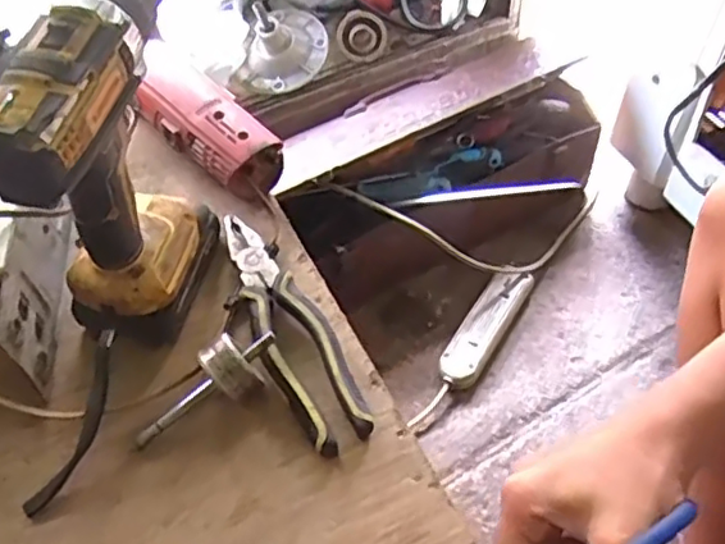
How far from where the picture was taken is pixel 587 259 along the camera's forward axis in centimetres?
94.3

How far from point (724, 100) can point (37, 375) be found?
3.195 feet

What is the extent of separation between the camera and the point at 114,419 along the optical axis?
0.460m

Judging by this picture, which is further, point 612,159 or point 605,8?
point 612,159

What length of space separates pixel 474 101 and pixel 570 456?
0.541 m

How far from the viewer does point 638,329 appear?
0.880 m

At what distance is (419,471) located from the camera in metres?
0.450

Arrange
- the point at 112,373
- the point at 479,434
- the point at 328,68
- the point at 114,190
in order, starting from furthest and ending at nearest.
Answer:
the point at 328,68 > the point at 479,434 > the point at 112,373 > the point at 114,190

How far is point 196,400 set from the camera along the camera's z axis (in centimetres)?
47.1

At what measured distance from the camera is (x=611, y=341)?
0.872 m

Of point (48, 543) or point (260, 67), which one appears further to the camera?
point (260, 67)

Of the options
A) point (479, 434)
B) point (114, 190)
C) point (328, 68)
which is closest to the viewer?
point (114, 190)

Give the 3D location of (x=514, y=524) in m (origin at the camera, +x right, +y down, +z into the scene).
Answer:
(0.075, 0.125, 0.364)

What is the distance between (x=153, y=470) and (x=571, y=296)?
23.90 inches

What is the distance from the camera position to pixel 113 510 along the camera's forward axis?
1.438 ft

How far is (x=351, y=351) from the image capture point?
49.3 centimetres

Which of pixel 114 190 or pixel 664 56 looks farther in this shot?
pixel 664 56

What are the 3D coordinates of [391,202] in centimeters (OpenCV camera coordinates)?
(3.3, -7.8, 81.5)

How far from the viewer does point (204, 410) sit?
47.0 centimetres

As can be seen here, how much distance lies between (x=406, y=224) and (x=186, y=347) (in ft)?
1.145

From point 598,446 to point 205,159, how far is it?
1.185 feet

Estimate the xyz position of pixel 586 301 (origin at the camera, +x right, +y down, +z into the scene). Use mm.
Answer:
(277, 36, 902)

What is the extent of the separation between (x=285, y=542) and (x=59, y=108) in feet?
0.886
